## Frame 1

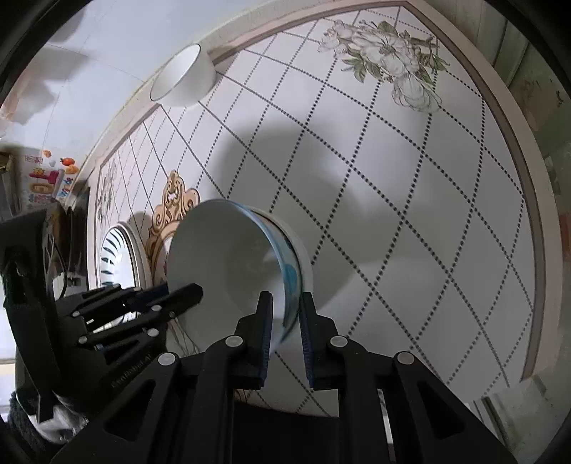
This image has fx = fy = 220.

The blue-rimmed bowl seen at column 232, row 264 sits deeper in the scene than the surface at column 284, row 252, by 2.4 in.
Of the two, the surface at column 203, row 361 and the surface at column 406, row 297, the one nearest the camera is the surface at column 203, row 361.
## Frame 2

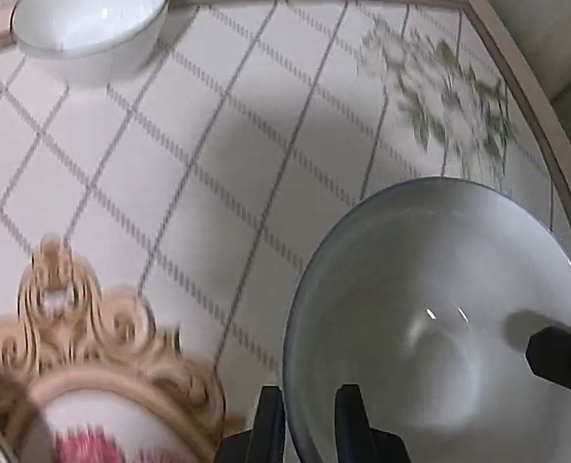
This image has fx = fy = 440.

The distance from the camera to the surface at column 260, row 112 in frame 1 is 8.7 in.
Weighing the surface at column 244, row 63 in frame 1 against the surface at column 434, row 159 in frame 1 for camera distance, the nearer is the surface at column 434, row 159 in frame 1.
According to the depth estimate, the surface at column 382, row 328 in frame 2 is 6.2 in from the camera.
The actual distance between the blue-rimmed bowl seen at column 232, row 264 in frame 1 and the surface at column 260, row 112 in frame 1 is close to 6.8 in.
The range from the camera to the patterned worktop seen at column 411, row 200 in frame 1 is 6.2 in.
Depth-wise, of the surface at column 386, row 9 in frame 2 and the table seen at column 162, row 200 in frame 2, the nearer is the table seen at column 162, row 200 in frame 2.
